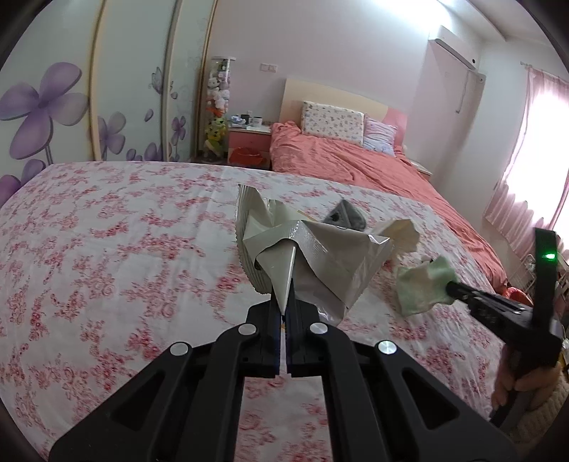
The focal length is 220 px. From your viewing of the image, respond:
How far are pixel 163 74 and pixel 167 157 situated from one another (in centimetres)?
69.7

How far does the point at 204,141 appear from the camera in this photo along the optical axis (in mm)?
2180

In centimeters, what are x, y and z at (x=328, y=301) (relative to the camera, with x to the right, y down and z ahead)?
(2.9, 4.4, 13.3)

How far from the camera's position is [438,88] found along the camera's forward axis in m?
1.875

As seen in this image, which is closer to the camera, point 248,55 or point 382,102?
point 248,55

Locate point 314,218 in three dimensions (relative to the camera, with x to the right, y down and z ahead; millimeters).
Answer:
(49, -22, 349)

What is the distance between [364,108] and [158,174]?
239.3cm

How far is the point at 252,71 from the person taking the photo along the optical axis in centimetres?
185.0

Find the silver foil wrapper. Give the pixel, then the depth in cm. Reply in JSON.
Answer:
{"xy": [320, 263], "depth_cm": 13.1}

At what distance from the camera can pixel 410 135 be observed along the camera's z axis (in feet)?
7.653

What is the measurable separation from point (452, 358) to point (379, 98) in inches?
106.83

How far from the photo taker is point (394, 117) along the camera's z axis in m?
2.125

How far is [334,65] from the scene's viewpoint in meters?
1.829

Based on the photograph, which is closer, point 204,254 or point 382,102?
point 204,254

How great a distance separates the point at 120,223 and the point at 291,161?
1232 millimetres

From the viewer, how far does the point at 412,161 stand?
7.914 ft

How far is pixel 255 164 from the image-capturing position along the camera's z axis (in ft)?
6.499

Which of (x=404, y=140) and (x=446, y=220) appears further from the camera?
(x=404, y=140)
